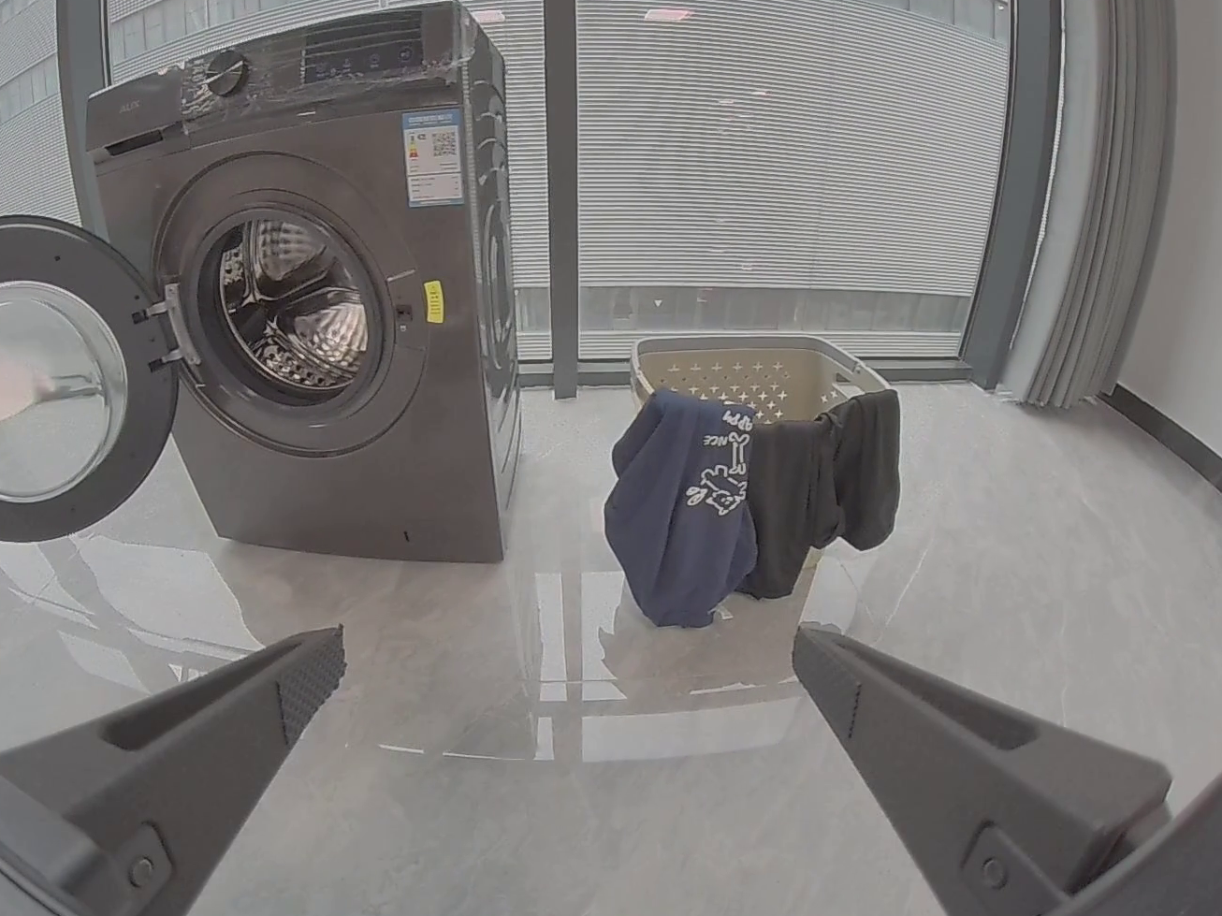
Prompt: I'm curious how wide the navy garment at (676, 512) is.
A: 31 cm B: 8 cm C: 20 cm D: 13 cm
Response: C

Prompt: The navy garment at (676, 512) and the black garment at (794, 512): distance?
A: 4 cm B: 8 cm C: 19 cm
Response: C

Prompt: In this picture, how far from the camera is the dark grey washing machine?
A: 61 cm B: 199 cm C: 90 cm D: 134 cm
Response: C

Prompt: From where the camera stands, is the black garment at (794, 512) or the basket closer?
A: the black garment B: the basket
Response: A

